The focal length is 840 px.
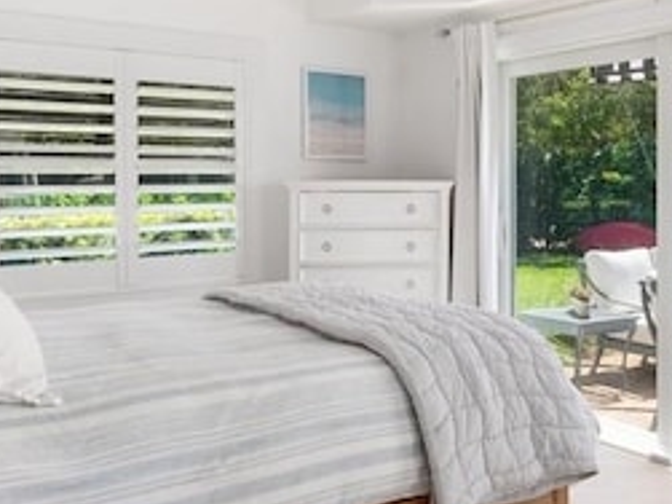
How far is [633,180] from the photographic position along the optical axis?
12.1 ft

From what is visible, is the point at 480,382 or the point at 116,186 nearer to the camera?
the point at 480,382

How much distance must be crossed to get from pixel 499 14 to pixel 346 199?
124 cm

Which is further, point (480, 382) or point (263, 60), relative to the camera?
point (263, 60)

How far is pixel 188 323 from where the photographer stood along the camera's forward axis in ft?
8.98

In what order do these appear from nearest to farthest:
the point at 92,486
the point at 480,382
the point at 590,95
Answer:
the point at 92,486
the point at 480,382
the point at 590,95

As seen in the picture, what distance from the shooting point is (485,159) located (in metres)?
4.28

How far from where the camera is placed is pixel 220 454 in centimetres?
187

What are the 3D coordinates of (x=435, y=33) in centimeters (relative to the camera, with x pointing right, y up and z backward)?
(57, 125, -468)

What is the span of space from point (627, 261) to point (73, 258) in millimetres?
2577

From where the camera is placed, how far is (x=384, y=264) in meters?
4.35

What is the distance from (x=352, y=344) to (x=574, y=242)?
208 cm

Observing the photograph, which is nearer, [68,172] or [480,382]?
[480,382]

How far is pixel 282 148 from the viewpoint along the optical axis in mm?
4642

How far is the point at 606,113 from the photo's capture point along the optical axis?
3802 millimetres

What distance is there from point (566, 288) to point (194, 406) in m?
2.62

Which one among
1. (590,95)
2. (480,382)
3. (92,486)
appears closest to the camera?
(92,486)

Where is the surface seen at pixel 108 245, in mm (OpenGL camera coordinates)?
(-1038, 44, -4231)

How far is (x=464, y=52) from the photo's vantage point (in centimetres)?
433

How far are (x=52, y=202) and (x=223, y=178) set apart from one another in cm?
81

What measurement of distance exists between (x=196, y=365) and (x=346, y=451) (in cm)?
43

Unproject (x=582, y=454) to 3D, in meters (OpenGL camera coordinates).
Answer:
(0.70, -0.57, -2.32)

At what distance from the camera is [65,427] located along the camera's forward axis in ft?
5.91
